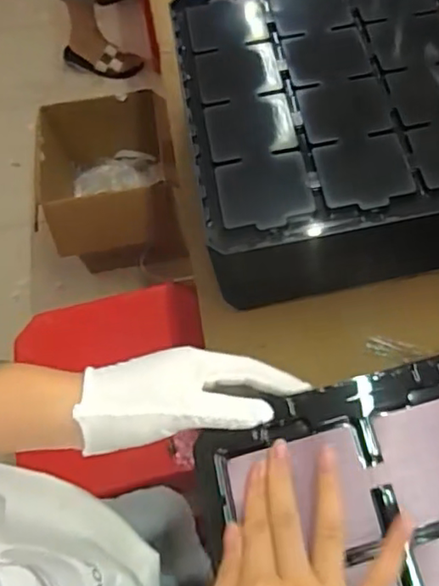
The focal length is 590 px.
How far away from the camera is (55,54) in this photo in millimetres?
2223

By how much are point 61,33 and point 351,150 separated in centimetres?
201.3

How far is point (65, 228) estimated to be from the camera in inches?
54.06

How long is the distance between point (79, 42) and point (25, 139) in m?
0.378

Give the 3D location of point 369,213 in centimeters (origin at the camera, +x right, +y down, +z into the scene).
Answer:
(15.5, -8.3, 57.8)

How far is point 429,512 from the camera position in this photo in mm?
393

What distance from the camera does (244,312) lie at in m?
0.729

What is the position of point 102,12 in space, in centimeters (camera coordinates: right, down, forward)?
(-43.2, -105.9, 214.4)

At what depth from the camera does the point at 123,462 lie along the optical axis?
0.859 meters

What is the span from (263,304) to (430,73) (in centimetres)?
34.1

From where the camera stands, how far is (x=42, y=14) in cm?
236.5

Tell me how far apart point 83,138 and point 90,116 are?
8.0cm

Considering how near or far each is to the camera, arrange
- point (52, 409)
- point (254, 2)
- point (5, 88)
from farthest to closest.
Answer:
point (5, 88)
point (254, 2)
point (52, 409)

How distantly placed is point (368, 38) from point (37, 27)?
205.5 centimetres

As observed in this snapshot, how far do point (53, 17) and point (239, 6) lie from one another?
1892mm

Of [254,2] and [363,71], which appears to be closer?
[363,71]

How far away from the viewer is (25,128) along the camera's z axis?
6.511 ft

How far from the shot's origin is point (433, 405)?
0.418 meters

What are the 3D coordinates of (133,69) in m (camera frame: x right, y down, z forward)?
(-0.301, -0.812, 2.067)

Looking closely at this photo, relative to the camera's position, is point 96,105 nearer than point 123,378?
No

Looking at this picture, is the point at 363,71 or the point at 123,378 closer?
the point at 123,378

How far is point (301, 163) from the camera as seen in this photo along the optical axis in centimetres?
61.1

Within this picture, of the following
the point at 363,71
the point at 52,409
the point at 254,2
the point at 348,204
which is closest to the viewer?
the point at 52,409
